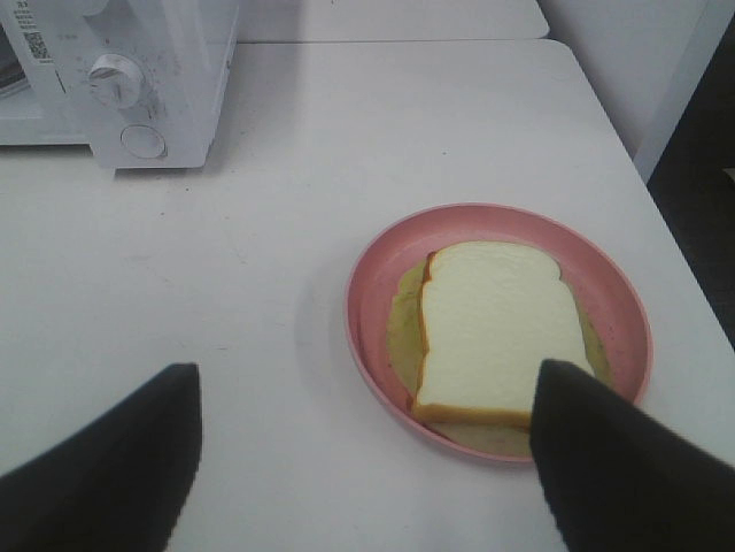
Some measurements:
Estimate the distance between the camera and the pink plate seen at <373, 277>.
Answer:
The range from the camera to the pink plate seen at <373, 277> is 0.433 metres.
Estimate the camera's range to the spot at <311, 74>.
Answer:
The spot at <311, 74> sits 0.648 metres from the camera.
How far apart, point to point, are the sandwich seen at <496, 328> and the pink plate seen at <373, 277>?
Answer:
The segment joining the sandwich seen at <496, 328> and the pink plate seen at <373, 277> has a length of 0.108 metres.
